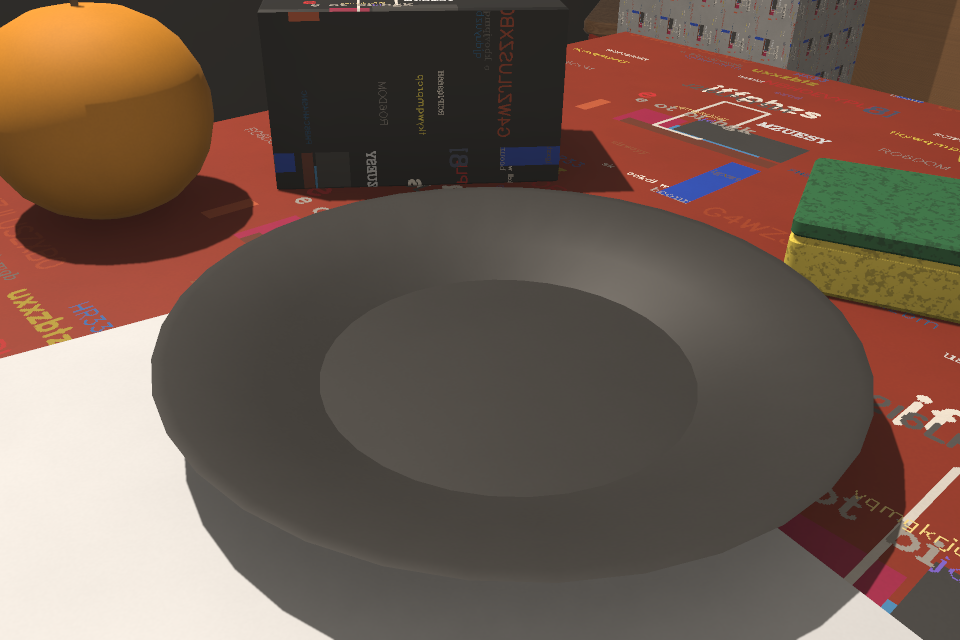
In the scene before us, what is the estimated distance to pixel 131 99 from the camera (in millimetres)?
277

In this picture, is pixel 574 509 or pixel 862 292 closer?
pixel 574 509

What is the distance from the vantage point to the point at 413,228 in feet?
0.915

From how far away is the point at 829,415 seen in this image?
0.192 metres

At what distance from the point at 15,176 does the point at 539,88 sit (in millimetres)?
187

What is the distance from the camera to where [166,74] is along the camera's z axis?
28.7 centimetres

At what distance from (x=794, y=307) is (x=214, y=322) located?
153 millimetres

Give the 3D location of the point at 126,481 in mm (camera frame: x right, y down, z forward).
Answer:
(-79, 36, 195)

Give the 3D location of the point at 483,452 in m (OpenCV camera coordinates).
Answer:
(0.001, 0.030, 0.199)

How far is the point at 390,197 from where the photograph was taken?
28.6cm

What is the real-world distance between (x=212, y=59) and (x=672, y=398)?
2602 mm

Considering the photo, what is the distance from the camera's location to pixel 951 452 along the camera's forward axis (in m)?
0.210

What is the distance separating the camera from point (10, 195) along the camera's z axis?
0.334m

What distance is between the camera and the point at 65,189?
284mm

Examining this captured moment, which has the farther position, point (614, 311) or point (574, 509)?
point (614, 311)

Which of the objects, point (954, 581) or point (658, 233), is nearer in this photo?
point (954, 581)

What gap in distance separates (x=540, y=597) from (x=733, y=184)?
0.235 meters

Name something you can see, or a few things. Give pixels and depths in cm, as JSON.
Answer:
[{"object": "plate", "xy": [512, 384], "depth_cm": 22.3}]
